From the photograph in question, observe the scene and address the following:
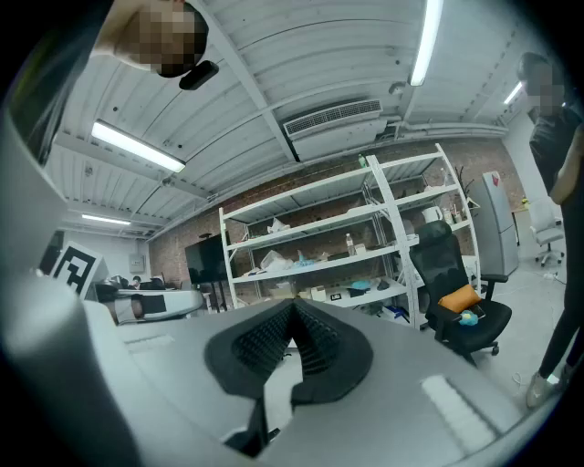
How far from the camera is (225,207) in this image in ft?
8.264

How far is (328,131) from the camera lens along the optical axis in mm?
1452

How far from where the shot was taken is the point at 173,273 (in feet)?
9.681

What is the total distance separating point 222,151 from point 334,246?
216.2 cm

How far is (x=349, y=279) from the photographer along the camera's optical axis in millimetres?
1736

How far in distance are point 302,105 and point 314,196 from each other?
1.162 meters

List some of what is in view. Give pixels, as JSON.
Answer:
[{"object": "office chair", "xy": [436, 253]}]

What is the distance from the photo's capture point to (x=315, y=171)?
80.26 inches

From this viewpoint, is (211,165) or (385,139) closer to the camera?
(385,139)

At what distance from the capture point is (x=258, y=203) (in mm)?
1544

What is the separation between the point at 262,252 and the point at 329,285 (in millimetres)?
1144

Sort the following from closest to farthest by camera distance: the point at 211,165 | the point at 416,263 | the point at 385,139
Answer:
the point at 416,263, the point at 385,139, the point at 211,165

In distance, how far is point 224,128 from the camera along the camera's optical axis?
1.400m

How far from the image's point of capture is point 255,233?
2.226 m

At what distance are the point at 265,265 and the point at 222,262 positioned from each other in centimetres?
78.8

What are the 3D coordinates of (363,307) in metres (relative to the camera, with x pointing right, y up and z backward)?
(0.827, -0.902, -1.410)

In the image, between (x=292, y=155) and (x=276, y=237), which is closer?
(x=276, y=237)

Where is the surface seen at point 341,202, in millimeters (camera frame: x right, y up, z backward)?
(674, 420, -1856)
